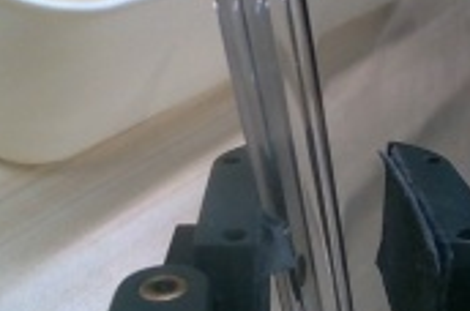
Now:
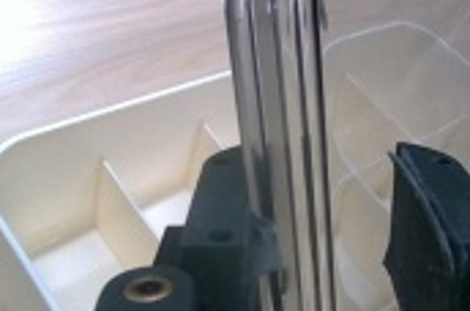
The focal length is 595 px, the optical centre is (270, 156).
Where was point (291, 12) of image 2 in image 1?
moved
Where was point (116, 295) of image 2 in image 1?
on the gripper
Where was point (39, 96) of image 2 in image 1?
out of view
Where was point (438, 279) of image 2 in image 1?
on the gripper
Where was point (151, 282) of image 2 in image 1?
on the gripper
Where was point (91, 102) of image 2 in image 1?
out of view
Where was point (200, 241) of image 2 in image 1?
on the gripper
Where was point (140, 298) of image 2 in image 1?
on the gripper
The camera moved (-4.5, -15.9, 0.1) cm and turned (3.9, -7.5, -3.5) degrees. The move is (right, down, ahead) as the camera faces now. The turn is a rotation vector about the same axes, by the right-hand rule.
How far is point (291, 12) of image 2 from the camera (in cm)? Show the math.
Same point in image 1: it moved, so can't triangulate
Estimated depth ≈ 7.6 cm
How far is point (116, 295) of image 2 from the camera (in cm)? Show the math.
Same point in image 1: it moves with the camera, so can't triangulate
Estimated depth ≈ 6.8 cm
